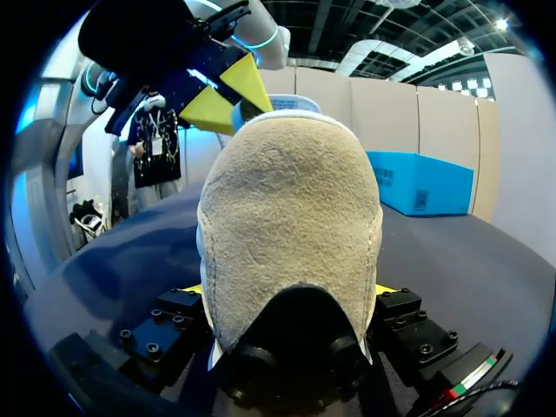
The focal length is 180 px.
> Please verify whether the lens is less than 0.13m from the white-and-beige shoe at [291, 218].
Yes
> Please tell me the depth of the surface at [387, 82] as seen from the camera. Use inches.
Somewhere near 58.0in.
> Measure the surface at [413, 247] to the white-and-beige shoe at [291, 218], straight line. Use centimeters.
Estimated: 24.8cm.
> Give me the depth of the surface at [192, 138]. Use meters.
Roughly 1.533m from the viewpoint.
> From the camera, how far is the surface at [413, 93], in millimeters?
Maybe 1421mm.
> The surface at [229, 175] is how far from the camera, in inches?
The surface at [229, 175] sits about 2.4in away.
